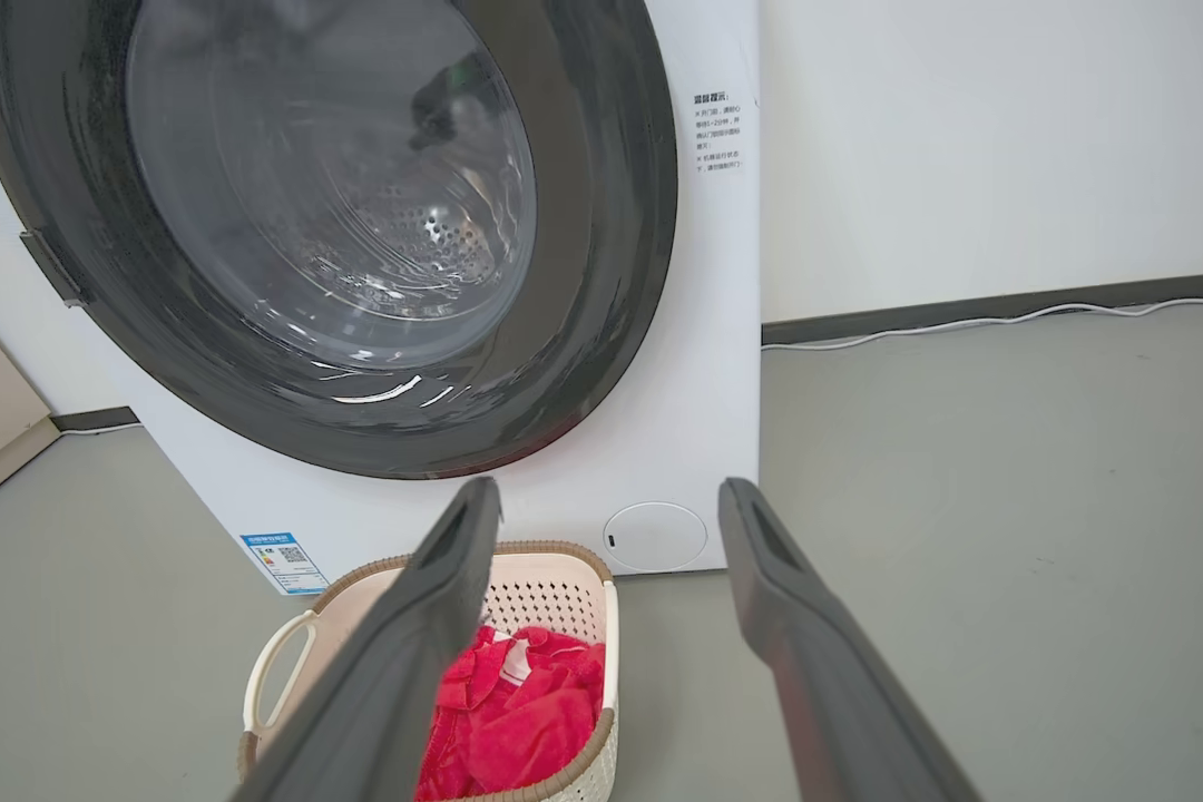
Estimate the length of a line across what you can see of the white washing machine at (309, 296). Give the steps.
Actual size ≈ 57.2 cm
Edges: (62, 296), (758, 296)
Size in pixels = 758 - 62 = 696 px
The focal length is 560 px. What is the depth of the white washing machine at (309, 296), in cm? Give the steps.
Depth = focal length · actual size / size in pixels = 560 · 57.2 / 696 = 46.0 cm
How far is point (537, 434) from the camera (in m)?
0.50
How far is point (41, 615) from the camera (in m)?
0.85
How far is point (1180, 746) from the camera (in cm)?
41.4
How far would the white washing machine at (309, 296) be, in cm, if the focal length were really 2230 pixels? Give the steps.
Depth = focal length · actual size / size in pixels = 2230 · 57.2 / 696 = 183.3 cm
